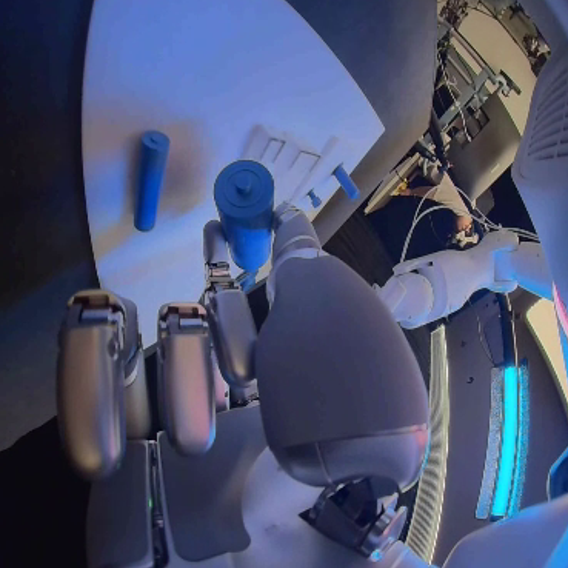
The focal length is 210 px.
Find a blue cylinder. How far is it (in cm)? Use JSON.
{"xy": [153, 147], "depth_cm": 8.1}
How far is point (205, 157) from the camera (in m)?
0.12
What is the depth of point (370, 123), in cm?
23.5
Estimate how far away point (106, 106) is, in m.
0.06
